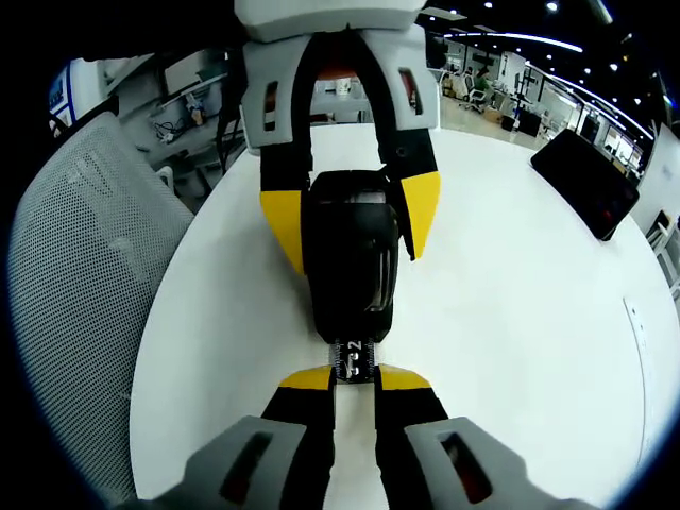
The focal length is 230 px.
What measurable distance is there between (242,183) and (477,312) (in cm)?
30.6

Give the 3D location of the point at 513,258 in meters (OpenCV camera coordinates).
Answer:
(0.160, -0.002, 0.176)

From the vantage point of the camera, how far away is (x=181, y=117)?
83.8 centimetres

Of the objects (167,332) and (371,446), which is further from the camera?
(167,332)

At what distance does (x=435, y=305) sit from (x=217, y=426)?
17.4cm

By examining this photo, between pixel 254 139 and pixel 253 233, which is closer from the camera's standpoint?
pixel 254 139

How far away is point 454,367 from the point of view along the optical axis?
0.404 feet

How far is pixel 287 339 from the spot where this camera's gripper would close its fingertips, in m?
0.048

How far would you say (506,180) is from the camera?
0.887 ft

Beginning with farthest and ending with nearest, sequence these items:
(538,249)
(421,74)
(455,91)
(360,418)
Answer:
(455,91), (538,249), (360,418), (421,74)

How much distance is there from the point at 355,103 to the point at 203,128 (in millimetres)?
800

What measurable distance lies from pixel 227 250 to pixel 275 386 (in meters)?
0.134

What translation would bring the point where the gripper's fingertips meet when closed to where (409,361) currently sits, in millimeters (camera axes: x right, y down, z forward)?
(34, 2, 3)

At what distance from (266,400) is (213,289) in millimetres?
103

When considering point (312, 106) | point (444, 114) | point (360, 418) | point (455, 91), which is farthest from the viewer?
point (455, 91)

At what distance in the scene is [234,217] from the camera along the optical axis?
0.733 feet

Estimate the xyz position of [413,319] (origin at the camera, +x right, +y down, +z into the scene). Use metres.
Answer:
(0.045, 0.040, 0.147)

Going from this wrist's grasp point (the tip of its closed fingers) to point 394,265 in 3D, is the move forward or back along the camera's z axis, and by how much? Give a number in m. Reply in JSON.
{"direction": "back", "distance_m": 0.025}

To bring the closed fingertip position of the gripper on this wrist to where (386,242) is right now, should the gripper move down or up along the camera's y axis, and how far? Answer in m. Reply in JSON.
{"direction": "up", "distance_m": 0.069}

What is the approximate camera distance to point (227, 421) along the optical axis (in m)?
0.102

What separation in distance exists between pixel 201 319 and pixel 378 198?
0.520 ft

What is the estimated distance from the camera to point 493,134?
2.536 m

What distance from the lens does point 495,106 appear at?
301.2 cm

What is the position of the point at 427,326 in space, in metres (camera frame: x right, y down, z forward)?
(0.054, 0.045, 0.143)

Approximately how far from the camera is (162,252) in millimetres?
196

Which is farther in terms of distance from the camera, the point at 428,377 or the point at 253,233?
the point at 253,233

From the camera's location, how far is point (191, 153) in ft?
3.722
